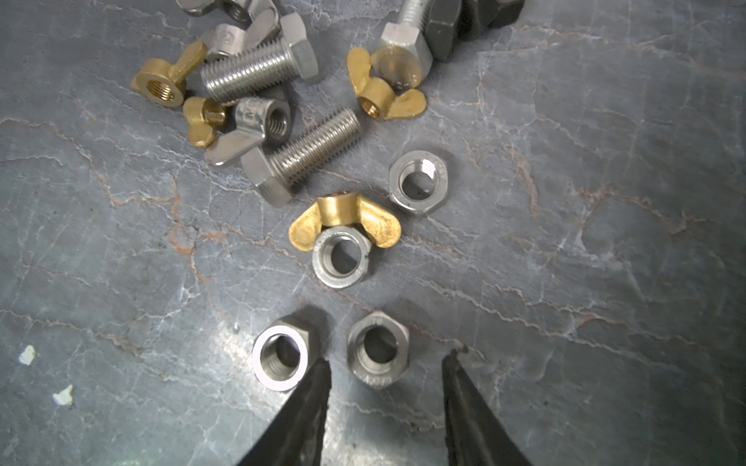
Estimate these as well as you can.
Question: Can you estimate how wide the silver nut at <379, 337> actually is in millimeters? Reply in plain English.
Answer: Around 27 millimeters across.

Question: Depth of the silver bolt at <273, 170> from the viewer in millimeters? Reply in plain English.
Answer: I'd estimate 105 millimeters.

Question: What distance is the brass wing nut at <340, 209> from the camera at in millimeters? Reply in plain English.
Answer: About 104 millimeters.

